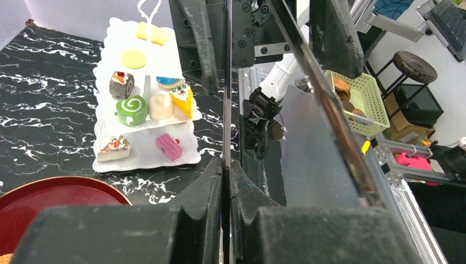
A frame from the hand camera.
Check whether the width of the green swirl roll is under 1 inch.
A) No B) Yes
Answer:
A
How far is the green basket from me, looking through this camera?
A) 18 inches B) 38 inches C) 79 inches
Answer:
B
